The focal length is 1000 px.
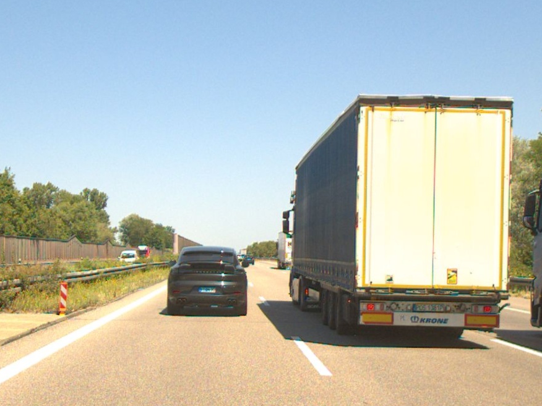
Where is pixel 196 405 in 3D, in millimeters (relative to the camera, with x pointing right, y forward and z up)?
(-734, 9709, -1898)

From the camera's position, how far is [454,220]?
15530mm

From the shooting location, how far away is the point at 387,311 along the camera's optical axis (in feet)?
51.1

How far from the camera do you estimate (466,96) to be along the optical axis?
614 inches

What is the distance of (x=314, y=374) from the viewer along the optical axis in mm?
12336

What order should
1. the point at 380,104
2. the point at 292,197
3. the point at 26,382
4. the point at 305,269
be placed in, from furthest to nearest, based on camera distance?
1. the point at 292,197
2. the point at 305,269
3. the point at 380,104
4. the point at 26,382

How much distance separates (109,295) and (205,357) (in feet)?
56.7

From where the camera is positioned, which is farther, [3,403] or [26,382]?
[26,382]

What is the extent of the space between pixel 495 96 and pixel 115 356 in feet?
22.8

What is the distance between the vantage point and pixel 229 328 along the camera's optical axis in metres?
19.9

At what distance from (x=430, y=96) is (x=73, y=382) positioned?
7.28 metres

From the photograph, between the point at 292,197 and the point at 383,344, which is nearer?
the point at 383,344

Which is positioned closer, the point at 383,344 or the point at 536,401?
the point at 536,401

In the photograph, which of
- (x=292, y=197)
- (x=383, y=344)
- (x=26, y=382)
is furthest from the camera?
(x=292, y=197)

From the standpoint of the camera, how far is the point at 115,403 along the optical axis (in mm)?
9744

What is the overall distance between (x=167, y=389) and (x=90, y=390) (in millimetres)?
847

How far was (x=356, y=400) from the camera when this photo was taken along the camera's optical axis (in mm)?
10227

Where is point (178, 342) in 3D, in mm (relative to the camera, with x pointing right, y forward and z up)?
(-1551, 16562, -2221)

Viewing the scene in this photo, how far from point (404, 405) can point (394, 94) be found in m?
6.65

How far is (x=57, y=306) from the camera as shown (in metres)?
22.3

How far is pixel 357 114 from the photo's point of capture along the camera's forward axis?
16751 mm

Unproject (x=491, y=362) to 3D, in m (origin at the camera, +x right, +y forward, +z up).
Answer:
(3.14, 14.33, -2.18)

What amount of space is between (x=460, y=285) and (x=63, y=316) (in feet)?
32.1
